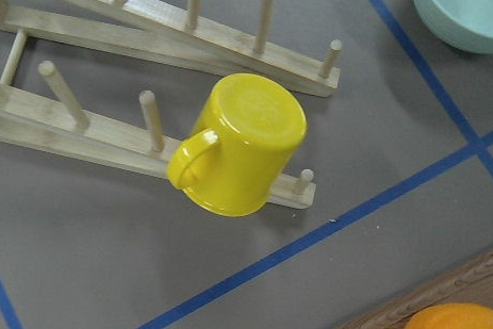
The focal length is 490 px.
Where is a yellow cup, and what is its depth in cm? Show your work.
Location: (250, 127)
Edge pixels: (202, 207), (276, 83)
Apparent span = √((276 - 202)² + (207 - 83)²) = 144 px
Physical span ≈ 9.5 cm
Distance from the camera = focal length × physical span / apparent span = 490 × 9.5 / 144 = 32.3 cm
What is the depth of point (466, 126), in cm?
41.0
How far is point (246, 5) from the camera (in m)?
0.44
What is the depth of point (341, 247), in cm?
39.7
